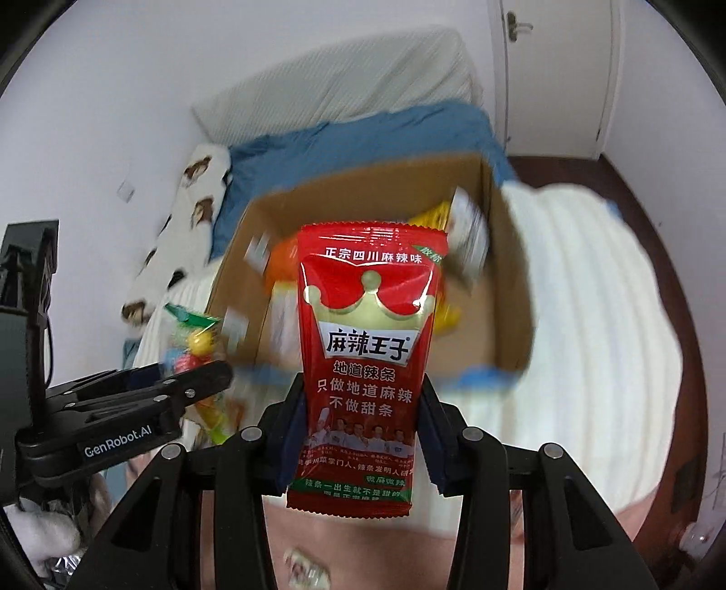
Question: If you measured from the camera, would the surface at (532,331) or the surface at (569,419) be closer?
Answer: The surface at (532,331)

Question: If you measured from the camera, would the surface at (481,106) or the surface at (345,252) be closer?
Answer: The surface at (345,252)

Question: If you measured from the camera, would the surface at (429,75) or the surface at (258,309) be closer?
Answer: The surface at (258,309)

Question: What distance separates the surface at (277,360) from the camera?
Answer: Around 13.6 inches

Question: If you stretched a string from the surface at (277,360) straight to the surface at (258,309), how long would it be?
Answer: Around 4.0 inches

